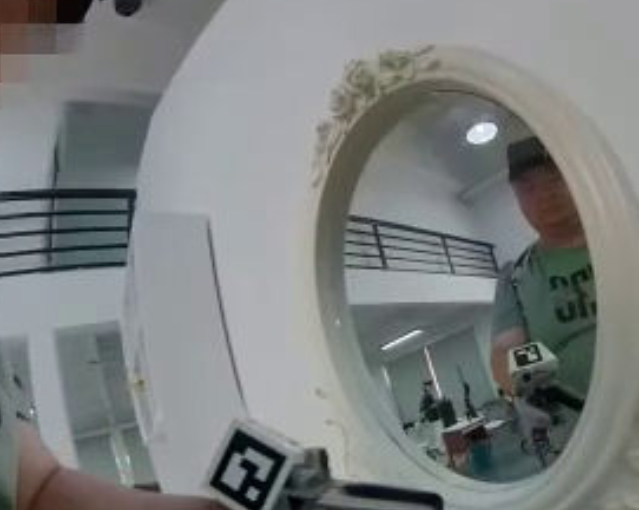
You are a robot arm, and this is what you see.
lens-to-point at (x=260, y=442) distance: 10 inches
viewer distance to the point at (x=336, y=371): 24 inches
foreground pick, the point at (x=175, y=386) vs the point at (x=555, y=279): the point at (x=555, y=279)
far object the point at (x=602, y=397) vs the point at (x=439, y=159): the point at (x=439, y=159)
camera range to the point at (x=328, y=487): 11 inches
dist the point at (x=175, y=386) to the point at (x=602, y=397): 45 inches
